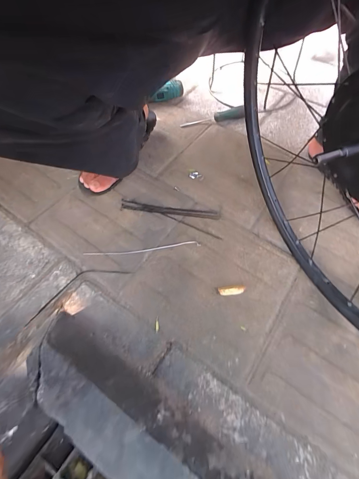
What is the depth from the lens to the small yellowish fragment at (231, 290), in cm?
46.4
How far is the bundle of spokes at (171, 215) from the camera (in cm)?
55.2
